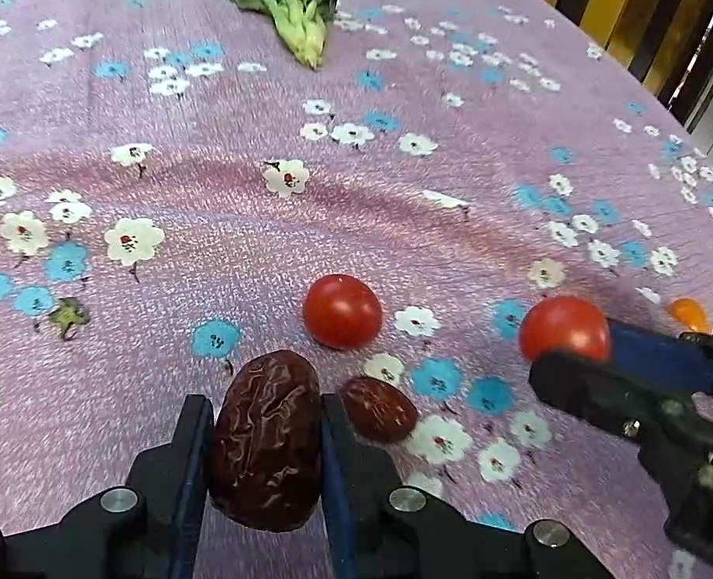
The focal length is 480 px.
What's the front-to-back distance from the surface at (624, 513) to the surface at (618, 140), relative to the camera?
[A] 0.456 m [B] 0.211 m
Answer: B
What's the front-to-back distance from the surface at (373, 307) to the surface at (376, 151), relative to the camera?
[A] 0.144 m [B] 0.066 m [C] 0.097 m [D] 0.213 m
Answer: C
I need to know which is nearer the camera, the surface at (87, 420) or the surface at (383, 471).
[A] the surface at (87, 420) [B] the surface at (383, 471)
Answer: B
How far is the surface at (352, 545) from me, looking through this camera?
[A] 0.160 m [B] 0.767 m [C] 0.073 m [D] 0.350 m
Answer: C
